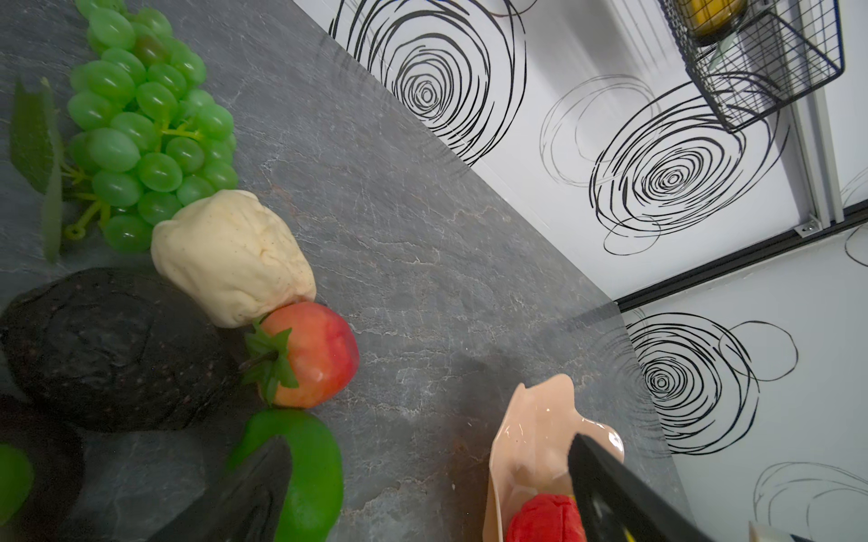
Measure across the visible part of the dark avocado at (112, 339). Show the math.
Physical size ≈ 6.5 cm
Endpoints: (85, 270), (148, 429)
Size in pixels = √((148 − 85)² + (429 − 270)²) = 171 px
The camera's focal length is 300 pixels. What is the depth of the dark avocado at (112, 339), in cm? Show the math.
Depth = focal length × physical size / size in pixels = 300 × 6.5 / 171 = 11.4 cm
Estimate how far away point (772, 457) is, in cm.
57.0
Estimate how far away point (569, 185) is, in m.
0.625
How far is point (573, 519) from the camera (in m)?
0.230
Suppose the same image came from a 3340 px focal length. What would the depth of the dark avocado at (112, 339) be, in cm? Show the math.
Depth = focal length × physical size / size in pixels = 3340 × 6.5 / 171 = 127.0 cm
